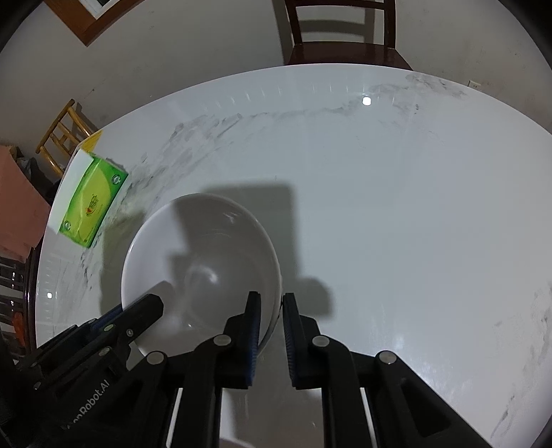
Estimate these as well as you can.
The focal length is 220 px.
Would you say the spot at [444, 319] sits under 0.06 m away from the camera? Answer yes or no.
No.
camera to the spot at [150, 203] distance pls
0.239 m.
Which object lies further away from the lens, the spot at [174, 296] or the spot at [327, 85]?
The spot at [327, 85].
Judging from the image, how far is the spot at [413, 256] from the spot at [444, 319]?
0.064 m.
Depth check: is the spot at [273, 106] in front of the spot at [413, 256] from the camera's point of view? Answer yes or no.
No.
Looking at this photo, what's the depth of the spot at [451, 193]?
0.162 m.
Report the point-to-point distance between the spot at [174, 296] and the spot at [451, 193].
0.267 m.
